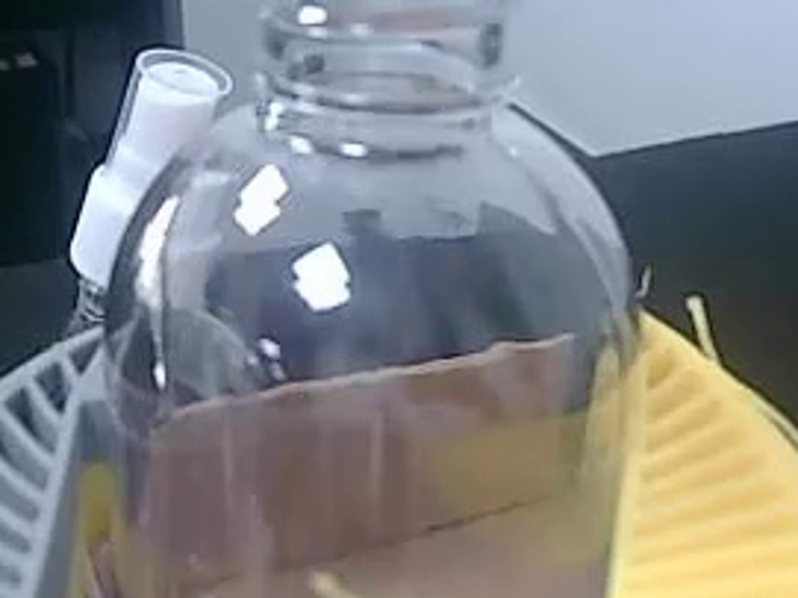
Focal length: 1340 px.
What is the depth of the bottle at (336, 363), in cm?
10.7
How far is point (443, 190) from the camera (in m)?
0.100
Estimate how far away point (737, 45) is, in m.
1.133
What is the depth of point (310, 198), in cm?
10.1
